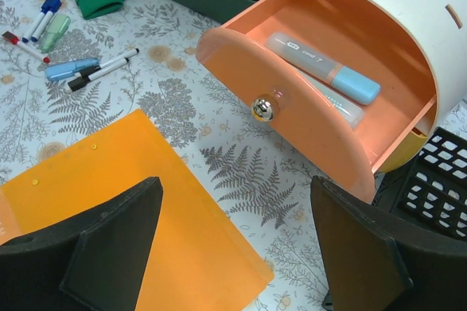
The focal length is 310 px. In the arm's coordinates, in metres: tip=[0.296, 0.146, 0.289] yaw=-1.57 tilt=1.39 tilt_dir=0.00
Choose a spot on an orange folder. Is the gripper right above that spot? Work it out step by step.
Orange folder: pixel (204, 274)
Going straight down, the gripper lands at: (227, 268)
Gap right in the picture ≈ -0.028 m
Gap up in the picture ≈ -0.007 m
Picture right, in the arm's axes = (cos(yaw), sin(yaw)) = (cos(-1.57), sin(-1.57)) = (0.001, -1.000)
Picture up, in the arm's axes = (-sin(yaw), cos(yaw)) = (1.000, 0.001)
Move = gap right × picture right + gap up × picture up = -0.028 × (0.001, -1.000) + (-0.007) × (1.000, 0.001) = (-0.007, 0.028) m
Target = tip + move = (0.296, 0.146) + (-0.007, 0.028) = (0.289, 0.174) m
Length of the move = √((-0.007)² + 0.028²) = 0.029 m
Lined up (within 0.02 m)? 0.029 ≥ 0.02, so no
